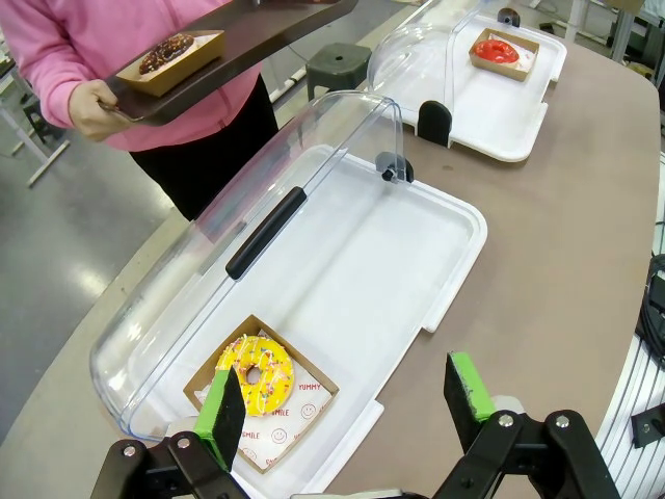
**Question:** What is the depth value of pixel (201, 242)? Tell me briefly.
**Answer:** Pixel (201, 242) has a depth from the camera of 32.3 cm.

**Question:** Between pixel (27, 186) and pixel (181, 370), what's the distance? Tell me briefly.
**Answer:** From pixel (27, 186) to pixel (181, 370) it is 290.7 cm.

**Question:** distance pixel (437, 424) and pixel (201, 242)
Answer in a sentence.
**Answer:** Pixel (201, 242) lies at a distance from pixel (437, 424) of about 31.6 cm.

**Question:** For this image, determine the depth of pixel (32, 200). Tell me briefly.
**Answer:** The camera sees pixel (32, 200) at a depth of 213.0 cm.

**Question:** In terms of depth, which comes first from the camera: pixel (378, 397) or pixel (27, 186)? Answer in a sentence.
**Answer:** When pixel (378, 397) and pixel (27, 186) are compared by distance to the camera, the closer is pixel (378, 397).

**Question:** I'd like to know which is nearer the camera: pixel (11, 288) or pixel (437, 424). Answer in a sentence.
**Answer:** Between pixel (11, 288) and pixel (437, 424), the one more in the foreground is pixel (437, 424).

